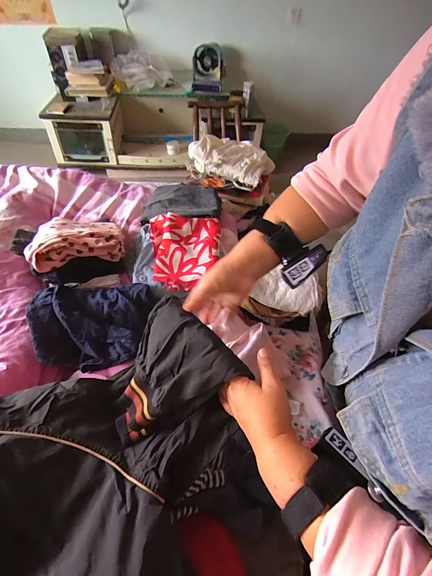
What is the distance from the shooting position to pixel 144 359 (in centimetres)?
42.3

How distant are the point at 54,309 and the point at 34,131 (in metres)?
2.396

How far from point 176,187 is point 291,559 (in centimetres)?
91.3

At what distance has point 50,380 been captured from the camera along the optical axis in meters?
0.560

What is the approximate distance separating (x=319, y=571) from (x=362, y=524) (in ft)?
0.162

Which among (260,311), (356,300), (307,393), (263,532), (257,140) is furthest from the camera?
(257,140)

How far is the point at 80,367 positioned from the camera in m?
0.556

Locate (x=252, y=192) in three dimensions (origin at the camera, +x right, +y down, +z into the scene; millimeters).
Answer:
(122, -322, 987)

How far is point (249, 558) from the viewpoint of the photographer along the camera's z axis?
404mm

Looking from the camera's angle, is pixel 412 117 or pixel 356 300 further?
pixel 356 300

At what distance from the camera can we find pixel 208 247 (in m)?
0.731

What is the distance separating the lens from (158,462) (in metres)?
0.367

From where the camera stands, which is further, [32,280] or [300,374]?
[32,280]

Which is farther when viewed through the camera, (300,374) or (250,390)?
(300,374)

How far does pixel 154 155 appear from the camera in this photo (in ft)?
6.974

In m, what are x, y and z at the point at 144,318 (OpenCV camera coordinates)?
(-0.157, 0.068, 0.644)

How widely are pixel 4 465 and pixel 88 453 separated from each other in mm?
94

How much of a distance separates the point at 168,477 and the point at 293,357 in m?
0.431

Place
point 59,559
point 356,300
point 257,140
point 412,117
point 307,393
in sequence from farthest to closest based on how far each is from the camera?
point 257,140 > point 307,393 > point 59,559 > point 356,300 > point 412,117

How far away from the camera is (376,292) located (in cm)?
26.7

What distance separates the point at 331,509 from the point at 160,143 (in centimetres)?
255.9

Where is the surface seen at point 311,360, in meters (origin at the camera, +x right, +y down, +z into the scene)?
(0.223, 0.169, 0.689)

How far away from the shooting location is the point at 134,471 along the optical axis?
1.217ft
